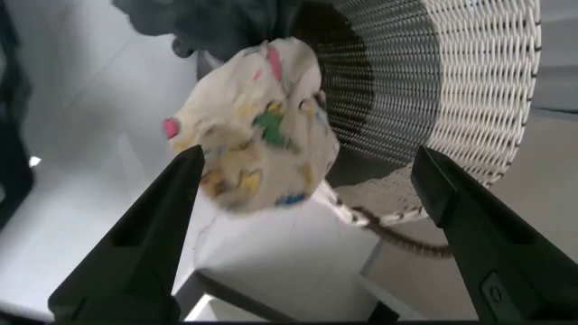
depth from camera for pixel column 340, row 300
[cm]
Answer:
About 103.3 cm.
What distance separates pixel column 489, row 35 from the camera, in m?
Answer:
About 0.415 m.
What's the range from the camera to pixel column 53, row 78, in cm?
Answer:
It's roughly 48.5 cm from the lens.
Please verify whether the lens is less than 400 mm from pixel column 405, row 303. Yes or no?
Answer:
No.
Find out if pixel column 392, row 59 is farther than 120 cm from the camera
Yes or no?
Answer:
No.
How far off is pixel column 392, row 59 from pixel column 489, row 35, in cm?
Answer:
Close to 17.3 cm.
